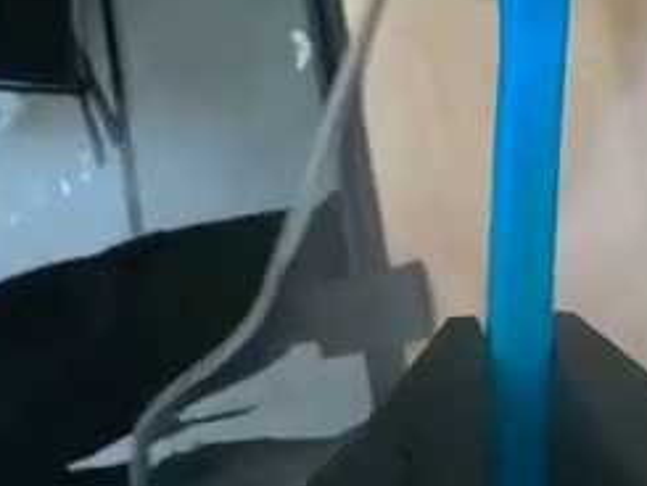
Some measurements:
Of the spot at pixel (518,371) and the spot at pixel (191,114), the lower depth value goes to the spot at pixel (518,371).
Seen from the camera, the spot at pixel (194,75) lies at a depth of 1.84m.
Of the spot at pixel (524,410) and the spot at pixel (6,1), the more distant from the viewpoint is the spot at pixel (6,1).
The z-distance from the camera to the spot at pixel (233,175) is 1.74m.
